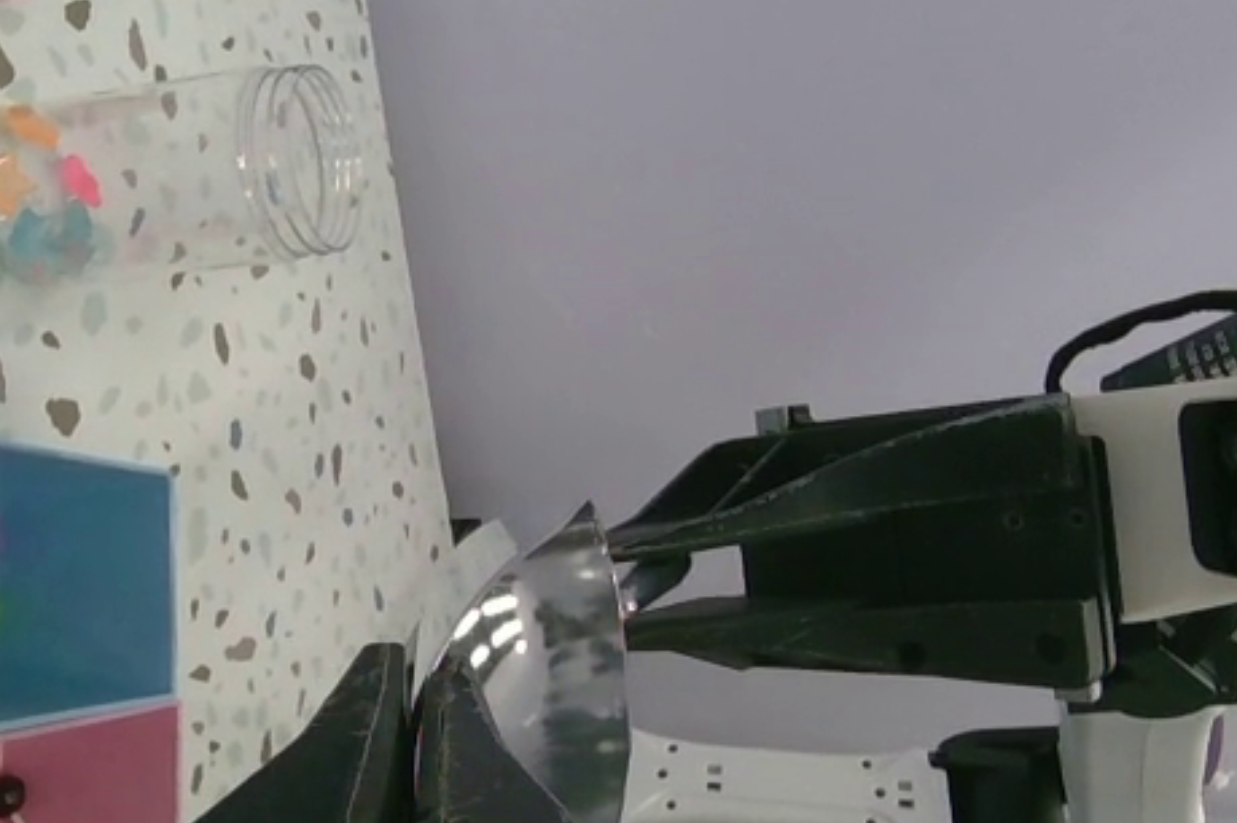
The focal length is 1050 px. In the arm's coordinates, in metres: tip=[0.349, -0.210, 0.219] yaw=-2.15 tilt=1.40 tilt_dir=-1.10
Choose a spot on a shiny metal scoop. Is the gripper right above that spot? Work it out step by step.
Shiny metal scoop: pixel (539, 641)
Where the gripper would land: (416, 663)
Error right in the image ≈ 0.006 m
Error up in the image ≈ 0.003 m
Image right, in the arm's axes = (cos(yaw), sin(yaw)) = (cos(-2.15), sin(-2.15)) = (-0.547, -0.837)
Image up, in the arm's axes = (-sin(yaw), cos(yaw)) = (0.837, -0.547)
Move = error right * image right + error up * image up = 0.006 * (-0.547, -0.837) + 0.003 * (0.837, -0.547) = (-0.001, -0.007) m
Target = tip + move = (0.349, -0.210) + (-0.001, -0.007) = (0.348, -0.217) m
Distance to move = sqrt((-0.001)^2 + (-0.007)^2) = 0.007 m
Lined up (within 0.02 m)? 0.007 < 0.02, so yes
